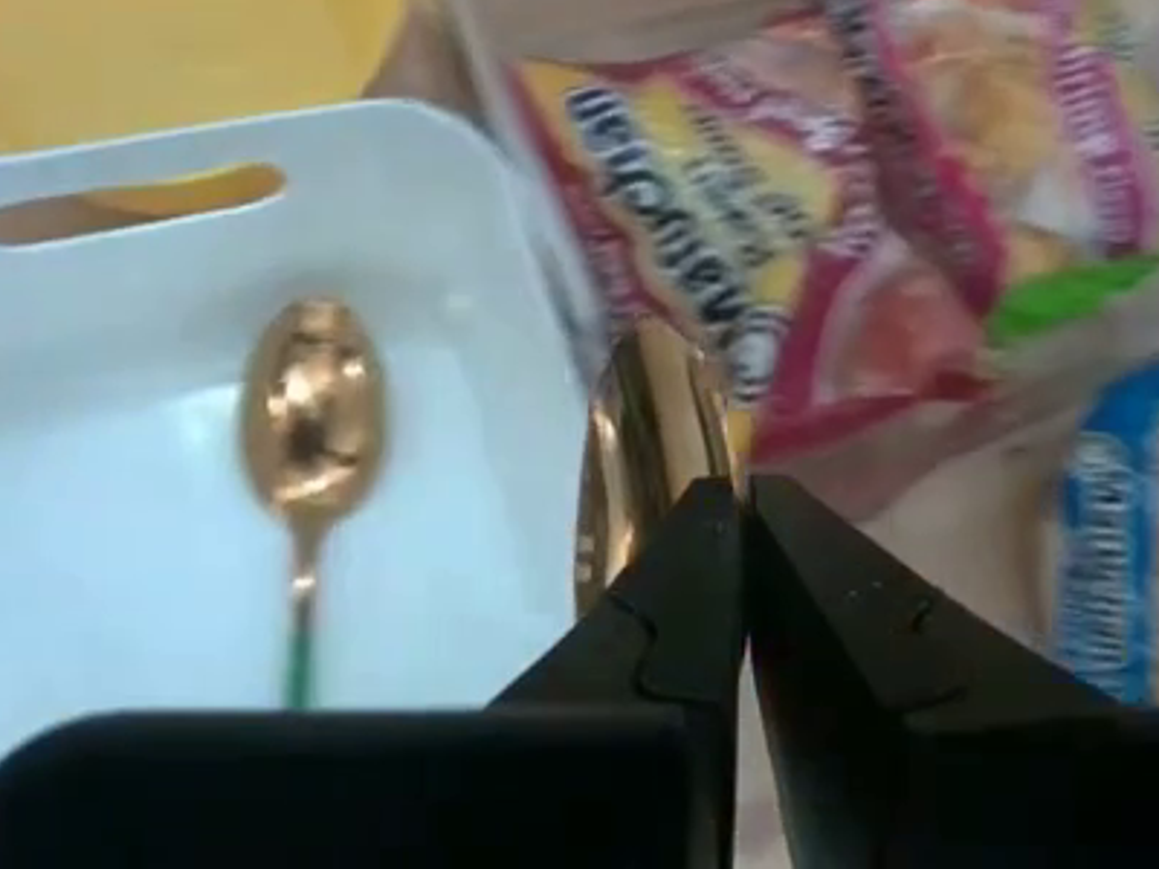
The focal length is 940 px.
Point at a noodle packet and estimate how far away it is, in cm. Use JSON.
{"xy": [699, 143], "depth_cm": 22.3}
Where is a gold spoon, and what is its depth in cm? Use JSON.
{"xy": [662, 401], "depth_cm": 11.1}
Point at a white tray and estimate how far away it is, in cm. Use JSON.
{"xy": [24, 566], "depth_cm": 20.8}
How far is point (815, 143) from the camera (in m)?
0.23
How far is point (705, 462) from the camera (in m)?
0.11
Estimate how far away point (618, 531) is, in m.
0.11
